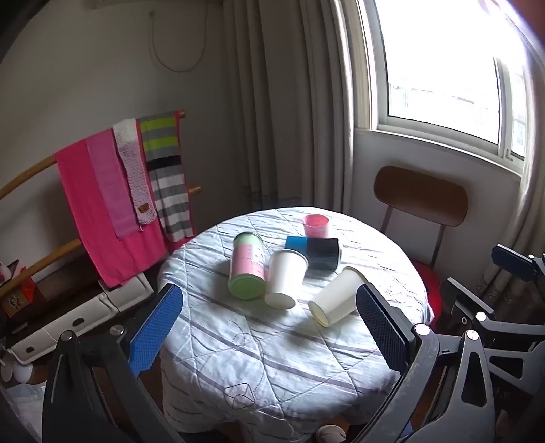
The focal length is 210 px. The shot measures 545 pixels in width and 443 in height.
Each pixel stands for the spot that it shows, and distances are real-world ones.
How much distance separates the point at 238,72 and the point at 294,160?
733 millimetres

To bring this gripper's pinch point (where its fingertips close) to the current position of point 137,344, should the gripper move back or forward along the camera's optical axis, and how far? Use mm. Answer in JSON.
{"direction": "back", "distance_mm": 71}

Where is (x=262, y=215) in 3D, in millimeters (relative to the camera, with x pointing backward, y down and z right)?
(-632, -29, -17)

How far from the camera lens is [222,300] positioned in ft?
1.18

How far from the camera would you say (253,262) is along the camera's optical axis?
1.188 feet

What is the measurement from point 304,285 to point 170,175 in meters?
0.94

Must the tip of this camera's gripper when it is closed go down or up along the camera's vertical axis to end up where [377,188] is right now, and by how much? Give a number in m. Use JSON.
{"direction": "up", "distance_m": 0.194}

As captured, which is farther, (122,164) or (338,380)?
(122,164)

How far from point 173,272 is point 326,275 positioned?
328 mm

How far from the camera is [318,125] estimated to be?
34.66 inches

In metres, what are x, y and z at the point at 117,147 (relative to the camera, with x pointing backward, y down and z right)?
(-0.778, -0.379, -0.734)

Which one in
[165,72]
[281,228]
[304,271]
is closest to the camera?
[304,271]

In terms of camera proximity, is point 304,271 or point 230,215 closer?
point 304,271

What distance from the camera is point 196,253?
48.7 centimetres

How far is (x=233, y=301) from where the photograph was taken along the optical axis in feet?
1.17

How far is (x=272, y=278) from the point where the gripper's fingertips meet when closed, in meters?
0.21

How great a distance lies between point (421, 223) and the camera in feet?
2.48

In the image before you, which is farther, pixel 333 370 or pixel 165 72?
pixel 165 72

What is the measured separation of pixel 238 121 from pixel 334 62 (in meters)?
0.80

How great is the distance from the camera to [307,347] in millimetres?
266

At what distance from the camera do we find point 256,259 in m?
0.37

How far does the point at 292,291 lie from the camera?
0.32 metres

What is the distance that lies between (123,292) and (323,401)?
48.09 inches

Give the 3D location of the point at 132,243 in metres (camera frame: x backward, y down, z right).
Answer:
(-0.948, 0.097, -0.721)

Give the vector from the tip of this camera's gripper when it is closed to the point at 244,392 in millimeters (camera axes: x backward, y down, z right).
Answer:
(-80, 185, -30)

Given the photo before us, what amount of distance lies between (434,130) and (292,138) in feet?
2.51

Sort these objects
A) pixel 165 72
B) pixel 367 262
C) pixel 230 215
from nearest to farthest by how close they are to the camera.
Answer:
pixel 367 262, pixel 165 72, pixel 230 215
